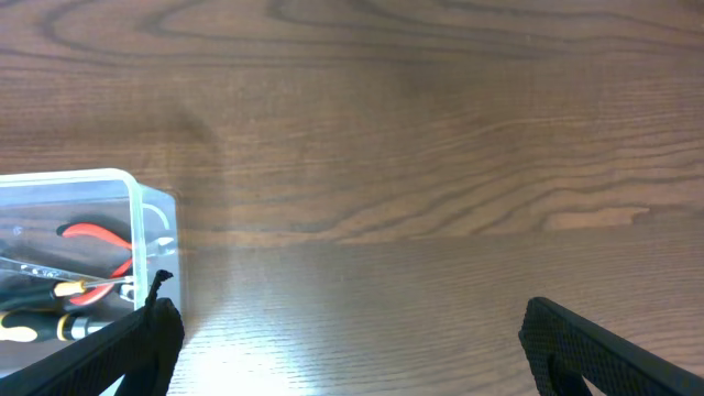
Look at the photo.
(1) What is the depth gap between the gripper fingertips and the red pliers, along the approach direction only (cm)? Tell me briefly.
Solution: Something like 23.2 centimetres.
(2) What lateral offset do the fingertips have to make up to be aligned with the red pliers (cm)? Tell me briefly.
Solution: Best guess: 19.3 centimetres to the left.
